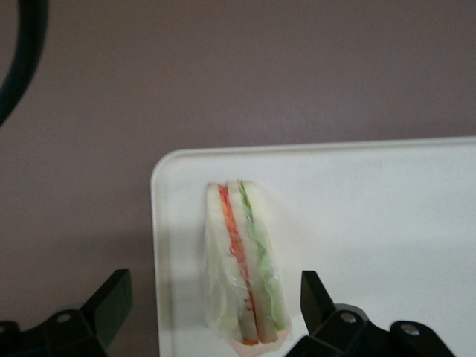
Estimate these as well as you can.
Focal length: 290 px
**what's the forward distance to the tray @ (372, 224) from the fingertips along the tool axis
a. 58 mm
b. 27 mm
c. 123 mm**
c

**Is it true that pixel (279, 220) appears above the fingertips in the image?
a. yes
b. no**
a

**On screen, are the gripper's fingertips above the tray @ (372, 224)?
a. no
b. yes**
a

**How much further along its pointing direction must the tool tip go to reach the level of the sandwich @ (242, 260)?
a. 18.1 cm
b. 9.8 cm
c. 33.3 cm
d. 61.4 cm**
b

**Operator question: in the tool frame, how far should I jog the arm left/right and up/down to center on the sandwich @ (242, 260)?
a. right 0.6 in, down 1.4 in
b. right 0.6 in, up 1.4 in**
a

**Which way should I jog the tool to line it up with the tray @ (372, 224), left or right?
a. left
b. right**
b

